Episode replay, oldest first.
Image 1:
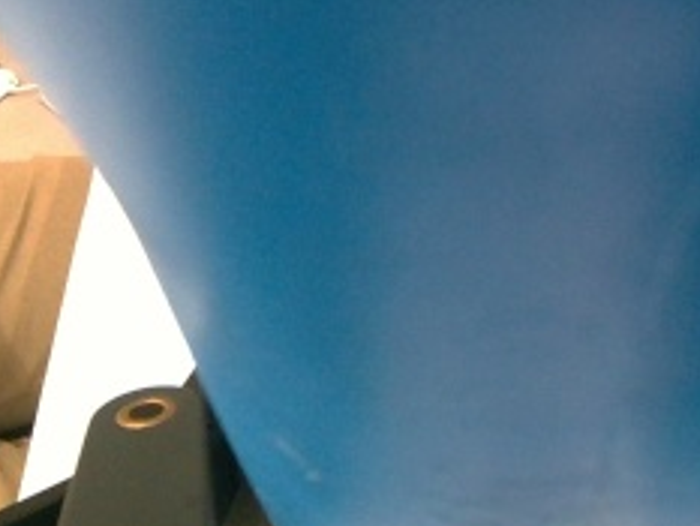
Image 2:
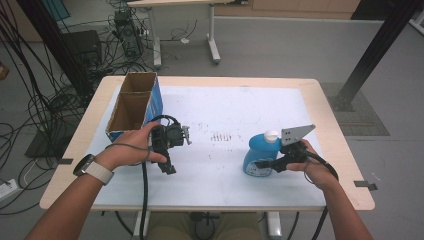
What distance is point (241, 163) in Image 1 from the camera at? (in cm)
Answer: 4.7 centimeters
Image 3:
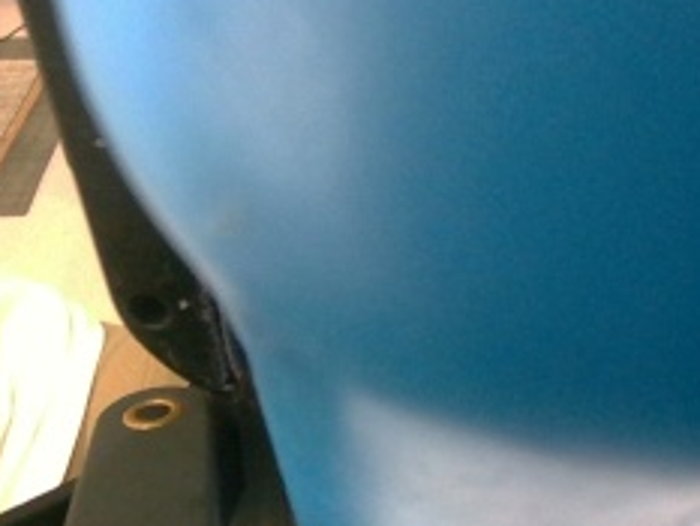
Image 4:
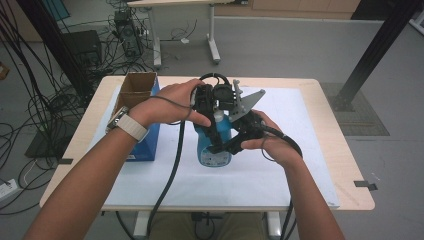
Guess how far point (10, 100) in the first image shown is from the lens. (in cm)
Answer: 162.4 centimeters
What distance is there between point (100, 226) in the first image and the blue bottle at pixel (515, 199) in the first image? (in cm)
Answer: 22.3 centimeters
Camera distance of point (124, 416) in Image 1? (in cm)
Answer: 7.8 centimeters
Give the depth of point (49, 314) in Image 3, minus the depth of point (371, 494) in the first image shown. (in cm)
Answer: 37.7 centimeters
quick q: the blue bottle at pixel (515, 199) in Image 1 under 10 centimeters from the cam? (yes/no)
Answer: Yes
